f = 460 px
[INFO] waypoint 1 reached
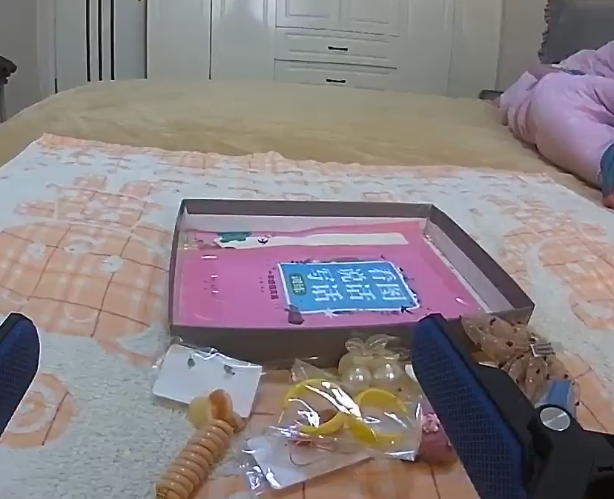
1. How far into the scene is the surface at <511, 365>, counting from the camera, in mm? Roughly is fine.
Approximately 287 millimetres.
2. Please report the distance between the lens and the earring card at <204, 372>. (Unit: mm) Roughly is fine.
Approximately 283 millimetres.
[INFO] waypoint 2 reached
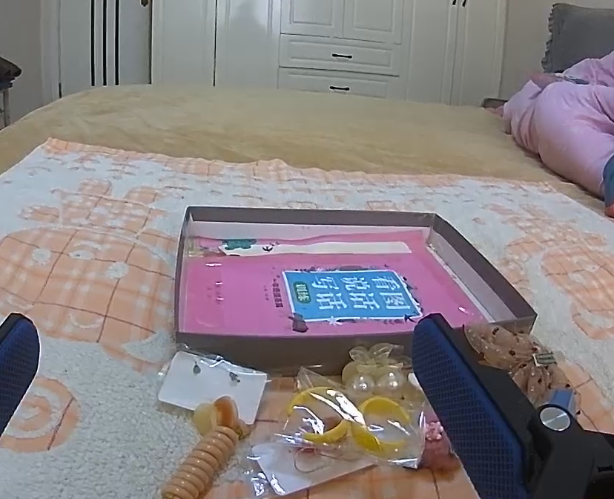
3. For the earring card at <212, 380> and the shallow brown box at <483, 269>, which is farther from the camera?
The shallow brown box.
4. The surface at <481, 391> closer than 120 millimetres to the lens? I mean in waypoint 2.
Yes.
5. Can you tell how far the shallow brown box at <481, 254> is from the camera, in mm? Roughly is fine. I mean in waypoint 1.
Approximately 453 millimetres.
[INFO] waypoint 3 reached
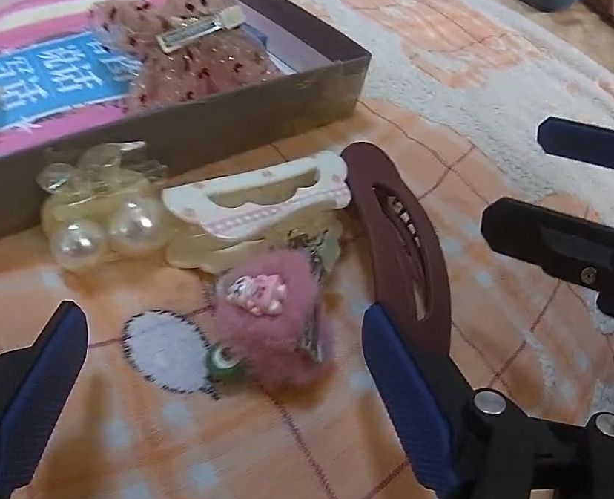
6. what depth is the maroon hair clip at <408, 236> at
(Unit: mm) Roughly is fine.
Approximately 166 millimetres.
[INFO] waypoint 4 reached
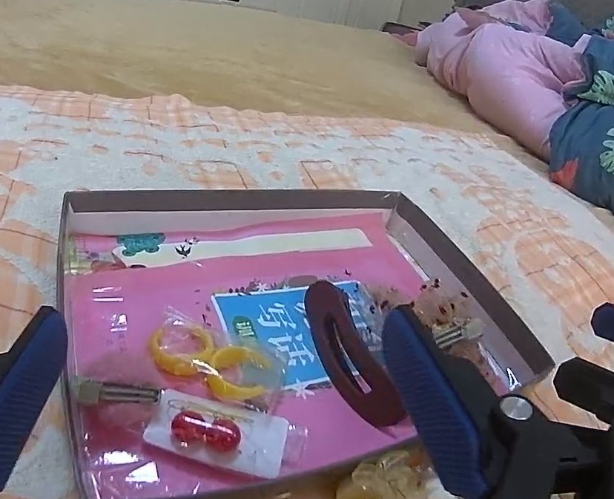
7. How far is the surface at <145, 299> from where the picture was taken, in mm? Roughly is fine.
Approximately 285 millimetres.
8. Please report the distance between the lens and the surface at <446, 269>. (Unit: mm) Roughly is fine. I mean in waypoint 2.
Approximately 509 millimetres.
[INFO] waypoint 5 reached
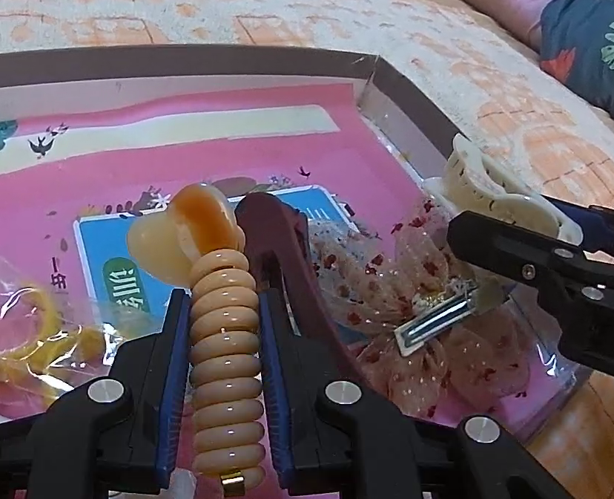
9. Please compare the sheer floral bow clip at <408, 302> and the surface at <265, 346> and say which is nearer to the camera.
The surface at <265, 346>.
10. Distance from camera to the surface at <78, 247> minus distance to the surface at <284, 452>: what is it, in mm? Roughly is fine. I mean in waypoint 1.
Approximately 184 millimetres.
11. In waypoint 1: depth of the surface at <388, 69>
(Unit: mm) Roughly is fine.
Approximately 2769 millimetres.
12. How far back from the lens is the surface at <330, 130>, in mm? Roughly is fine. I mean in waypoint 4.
Approximately 617 millimetres.
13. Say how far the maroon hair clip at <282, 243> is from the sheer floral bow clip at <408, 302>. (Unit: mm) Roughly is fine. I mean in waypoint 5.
Approximately 50 millimetres.
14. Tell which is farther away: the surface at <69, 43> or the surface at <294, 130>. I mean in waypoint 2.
The surface at <69, 43>.
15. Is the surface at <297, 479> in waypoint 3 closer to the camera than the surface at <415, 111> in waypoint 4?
Yes.
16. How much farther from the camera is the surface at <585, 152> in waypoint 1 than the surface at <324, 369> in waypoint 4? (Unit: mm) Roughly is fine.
576 millimetres.
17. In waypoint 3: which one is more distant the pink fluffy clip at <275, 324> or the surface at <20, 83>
The surface at <20, 83>.
